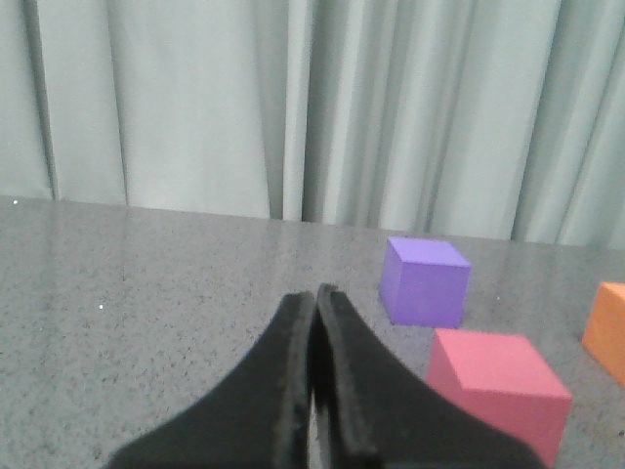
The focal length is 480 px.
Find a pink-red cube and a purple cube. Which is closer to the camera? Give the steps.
Pink-red cube: pixel (498, 386), depth ~ 25.5 cm
Purple cube: pixel (424, 282), depth ~ 41.6 cm
Compare the depths: 25.5 < 41.6
Closer to the camera: pink-red cube
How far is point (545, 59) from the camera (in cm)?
62.5
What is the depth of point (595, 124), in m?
0.67
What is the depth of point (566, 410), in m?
0.26
